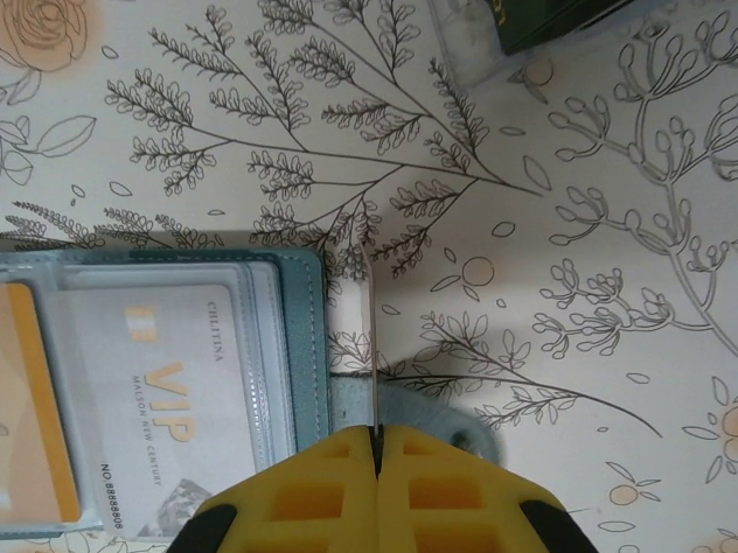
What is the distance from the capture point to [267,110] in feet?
0.408

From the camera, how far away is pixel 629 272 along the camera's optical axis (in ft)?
0.419

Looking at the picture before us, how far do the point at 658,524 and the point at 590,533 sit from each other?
22mm

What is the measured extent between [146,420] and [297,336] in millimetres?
55

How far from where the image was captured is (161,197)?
0.133 metres

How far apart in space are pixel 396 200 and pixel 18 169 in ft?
0.369

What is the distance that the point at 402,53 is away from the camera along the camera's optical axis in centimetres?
11.8

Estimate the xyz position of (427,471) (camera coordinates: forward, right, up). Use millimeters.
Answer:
(72, 9, -31)

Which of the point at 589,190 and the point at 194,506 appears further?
the point at 194,506

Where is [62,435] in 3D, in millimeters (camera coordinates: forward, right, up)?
(145, -98, -51)

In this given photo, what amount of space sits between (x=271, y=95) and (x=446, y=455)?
0.100 metres

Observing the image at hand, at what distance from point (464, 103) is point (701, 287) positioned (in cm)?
8.5

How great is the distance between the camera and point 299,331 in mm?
131

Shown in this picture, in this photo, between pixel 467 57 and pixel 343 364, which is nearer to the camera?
pixel 467 57

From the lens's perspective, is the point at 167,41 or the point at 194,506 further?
the point at 194,506

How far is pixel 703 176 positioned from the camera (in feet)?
0.393

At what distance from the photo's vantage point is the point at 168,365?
0.134 m

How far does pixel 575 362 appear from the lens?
0.136 m

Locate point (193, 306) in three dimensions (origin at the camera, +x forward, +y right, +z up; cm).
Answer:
(12.9, -5.0, -0.8)

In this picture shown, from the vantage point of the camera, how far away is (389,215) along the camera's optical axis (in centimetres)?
12.9
